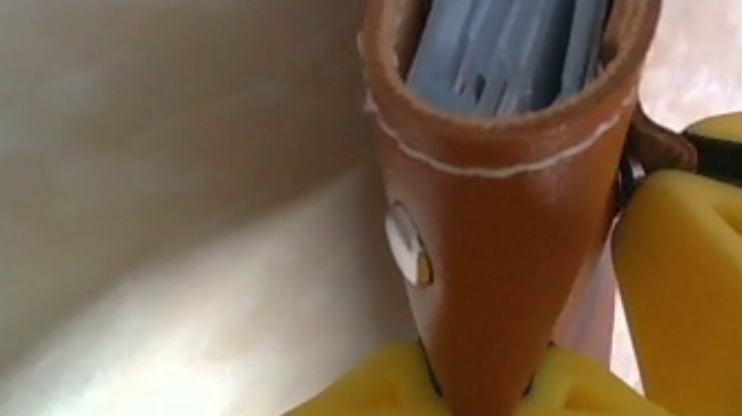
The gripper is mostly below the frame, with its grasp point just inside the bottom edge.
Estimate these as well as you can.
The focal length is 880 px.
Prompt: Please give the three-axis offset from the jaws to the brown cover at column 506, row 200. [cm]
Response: right by 0.2 cm, up by 3.2 cm, back by 0.8 cm

